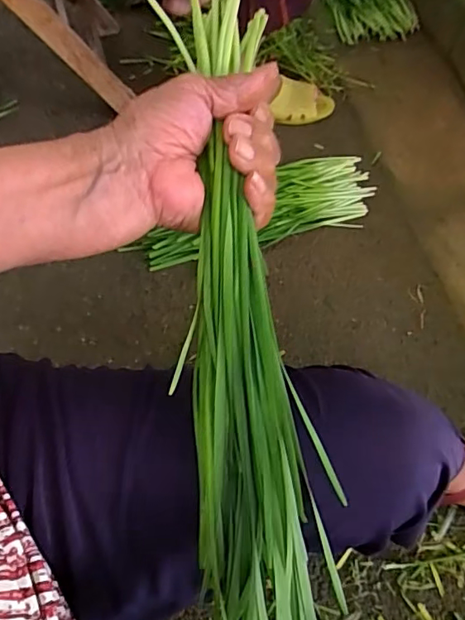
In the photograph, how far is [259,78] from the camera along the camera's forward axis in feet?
1.01

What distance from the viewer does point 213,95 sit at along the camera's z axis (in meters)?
0.31

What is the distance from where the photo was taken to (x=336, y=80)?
1217 millimetres

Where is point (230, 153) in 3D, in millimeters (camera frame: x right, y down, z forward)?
(-1, -90, 303)

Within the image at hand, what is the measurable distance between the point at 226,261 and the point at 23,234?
0.362 feet

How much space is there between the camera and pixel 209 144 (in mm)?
316

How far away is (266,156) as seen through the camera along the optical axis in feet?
1.03

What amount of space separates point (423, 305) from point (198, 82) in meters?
0.66

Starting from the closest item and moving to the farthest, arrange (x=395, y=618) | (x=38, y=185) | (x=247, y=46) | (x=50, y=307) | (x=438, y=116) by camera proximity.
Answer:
(x=38, y=185) → (x=247, y=46) → (x=395, y=618) → (x=50, y=307) → (x=438, y=116)

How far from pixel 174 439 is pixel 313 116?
98.0 cm

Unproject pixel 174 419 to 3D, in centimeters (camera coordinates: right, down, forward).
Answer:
(-3.5, 6.5, 30.2)

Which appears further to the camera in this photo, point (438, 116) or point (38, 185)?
point (438, 116)

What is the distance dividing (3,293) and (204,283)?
2.239ft

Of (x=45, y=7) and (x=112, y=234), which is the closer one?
(x=112, y=234)

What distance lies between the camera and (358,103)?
46.29 inches

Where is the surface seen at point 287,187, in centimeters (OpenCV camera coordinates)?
(10.1, -22.3, 95.5)

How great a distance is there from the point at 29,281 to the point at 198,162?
25.33 inches

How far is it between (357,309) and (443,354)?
6.12 inches

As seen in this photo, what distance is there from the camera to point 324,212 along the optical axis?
954 millimetres

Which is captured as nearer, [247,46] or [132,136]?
[132,136]

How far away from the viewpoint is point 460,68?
116.5 centimetres

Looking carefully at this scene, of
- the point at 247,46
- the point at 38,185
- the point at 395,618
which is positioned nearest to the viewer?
the point at 38,185

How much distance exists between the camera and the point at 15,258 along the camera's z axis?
0.957 ft
